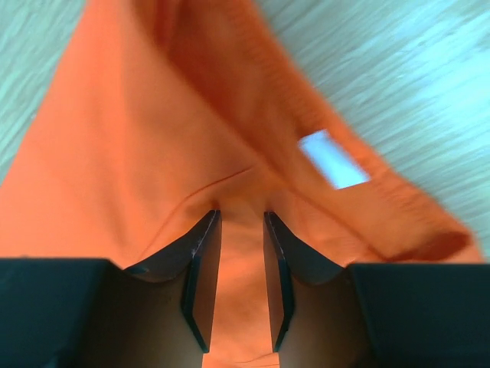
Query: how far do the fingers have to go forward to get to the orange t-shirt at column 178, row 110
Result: 3.8 centimeters
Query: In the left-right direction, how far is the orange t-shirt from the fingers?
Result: Left by 3.0 centimeters
